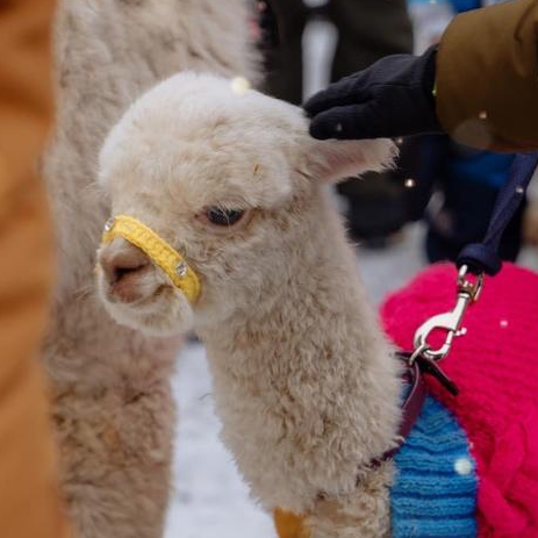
What's the distance from my viewpoint to the black glove?
=> 1.27m.
